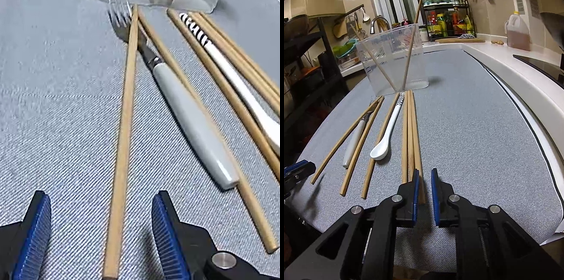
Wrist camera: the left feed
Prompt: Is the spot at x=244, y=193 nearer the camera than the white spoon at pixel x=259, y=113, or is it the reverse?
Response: spot at x=244, y=193

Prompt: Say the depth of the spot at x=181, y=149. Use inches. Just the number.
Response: 7.3

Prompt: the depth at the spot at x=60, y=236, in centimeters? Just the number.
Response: 13.1

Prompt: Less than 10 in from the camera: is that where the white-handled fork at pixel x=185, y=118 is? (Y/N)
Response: Y

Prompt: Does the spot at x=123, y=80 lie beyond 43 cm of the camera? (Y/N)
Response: N

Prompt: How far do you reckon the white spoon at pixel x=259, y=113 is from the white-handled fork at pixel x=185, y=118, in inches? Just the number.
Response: 2.5

